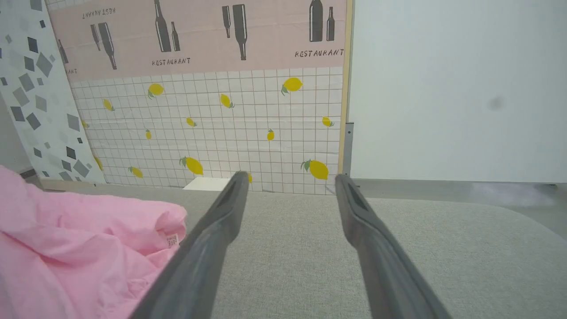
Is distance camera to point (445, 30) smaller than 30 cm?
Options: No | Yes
No
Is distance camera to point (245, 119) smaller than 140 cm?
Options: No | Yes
Yes
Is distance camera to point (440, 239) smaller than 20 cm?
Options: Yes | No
No
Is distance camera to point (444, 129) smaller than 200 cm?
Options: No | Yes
Yes
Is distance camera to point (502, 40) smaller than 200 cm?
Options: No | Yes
Yes
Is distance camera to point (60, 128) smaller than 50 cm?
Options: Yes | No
No
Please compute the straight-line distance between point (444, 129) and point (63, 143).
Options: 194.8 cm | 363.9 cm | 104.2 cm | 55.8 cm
194.8 cm
